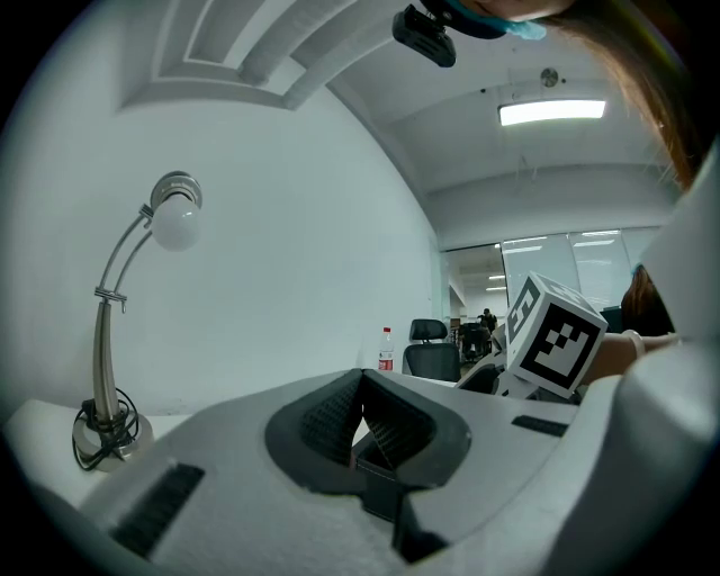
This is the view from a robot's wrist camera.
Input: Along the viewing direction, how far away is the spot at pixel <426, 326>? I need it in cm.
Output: The spot at pixel <426, 326> sits about 138.5 cm away.
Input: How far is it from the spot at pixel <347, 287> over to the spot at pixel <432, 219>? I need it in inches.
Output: Around 112.1 in, point to point.
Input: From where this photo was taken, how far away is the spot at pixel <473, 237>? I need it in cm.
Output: It's 248.6 cm away.
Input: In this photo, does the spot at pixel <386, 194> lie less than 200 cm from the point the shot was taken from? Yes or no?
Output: Yes.
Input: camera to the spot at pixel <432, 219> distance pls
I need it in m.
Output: It's 2.894 m away.
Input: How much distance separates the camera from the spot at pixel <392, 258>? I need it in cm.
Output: Somewhere near 113.9 cm.
